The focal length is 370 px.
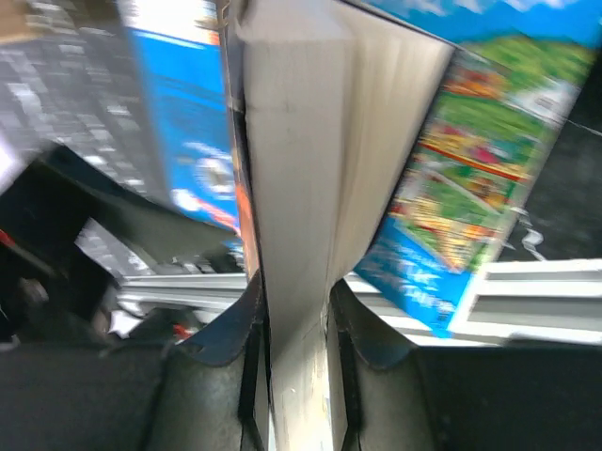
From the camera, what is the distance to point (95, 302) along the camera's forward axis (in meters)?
0.23

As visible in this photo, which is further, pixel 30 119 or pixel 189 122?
pixel 30 119

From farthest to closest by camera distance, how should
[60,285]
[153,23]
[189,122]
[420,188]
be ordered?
1. [189,122]
2. [153,23]
3. [60,285]
4. [420,188]

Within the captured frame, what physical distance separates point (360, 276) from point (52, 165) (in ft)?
0.62

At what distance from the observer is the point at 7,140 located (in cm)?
65.5

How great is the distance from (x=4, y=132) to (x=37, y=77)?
11.28 inches

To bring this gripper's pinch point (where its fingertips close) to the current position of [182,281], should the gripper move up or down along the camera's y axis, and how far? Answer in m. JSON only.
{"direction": "down", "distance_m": 0.052}

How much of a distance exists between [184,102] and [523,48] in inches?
8.39

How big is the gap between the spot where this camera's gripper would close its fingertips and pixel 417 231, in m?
0.08

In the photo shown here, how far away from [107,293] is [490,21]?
250 millimetres

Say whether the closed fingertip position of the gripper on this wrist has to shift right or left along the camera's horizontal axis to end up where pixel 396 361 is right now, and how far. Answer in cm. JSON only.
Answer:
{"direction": "right", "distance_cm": 1.6}

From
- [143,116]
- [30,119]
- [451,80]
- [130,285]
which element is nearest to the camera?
[451,80]

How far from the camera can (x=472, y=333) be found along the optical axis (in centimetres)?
24.7

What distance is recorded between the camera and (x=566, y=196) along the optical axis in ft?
0.55

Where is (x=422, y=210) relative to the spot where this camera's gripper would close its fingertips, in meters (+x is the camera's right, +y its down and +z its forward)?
(0.062, -0.029, 0.039)

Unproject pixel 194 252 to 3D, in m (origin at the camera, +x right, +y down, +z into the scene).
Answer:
(-0.075, 0.015, 0.249)

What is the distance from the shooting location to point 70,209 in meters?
0.22

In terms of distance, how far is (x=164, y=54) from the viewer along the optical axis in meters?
0.25

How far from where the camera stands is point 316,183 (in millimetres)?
114

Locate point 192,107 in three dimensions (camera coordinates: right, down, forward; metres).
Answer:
(-0.080, -0.087, 0.261)

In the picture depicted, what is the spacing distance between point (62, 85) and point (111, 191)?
0.28m

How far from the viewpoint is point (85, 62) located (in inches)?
14.09

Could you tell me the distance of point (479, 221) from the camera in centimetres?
16.9

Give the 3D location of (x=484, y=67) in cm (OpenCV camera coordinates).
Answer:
(6.9, -6.3, 14.1)

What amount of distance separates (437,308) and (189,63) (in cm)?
21.6

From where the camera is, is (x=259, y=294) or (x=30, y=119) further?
(x=30, y=119)

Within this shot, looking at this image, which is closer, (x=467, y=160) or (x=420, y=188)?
(x=467, y=160)
